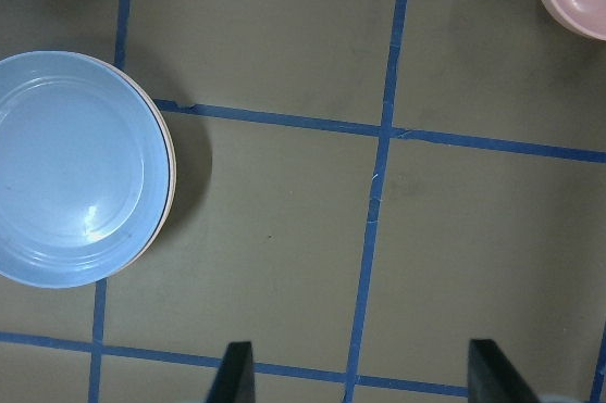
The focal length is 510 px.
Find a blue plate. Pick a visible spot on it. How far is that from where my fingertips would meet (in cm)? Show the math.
Where the fingertips would meet: at (359, 364), depth ≈ 16.0 cm
Blue plate: at (72, 172), depth ≈ 46.1 cm
Ahead = object depth - fingertip depth = 46.1 - 16.0 = 30.1 cm
Right of the fingertips ≈ -23.9 cm
Down from the fingertips ≈ -6.7 cm
Distance = √(ahead² + right² + down²) = √(30.1² + (-23.9)² + (-6.7)²) = 39.0 cm
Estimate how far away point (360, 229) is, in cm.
47.2
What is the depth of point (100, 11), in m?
0.452
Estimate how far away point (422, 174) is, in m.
0.466
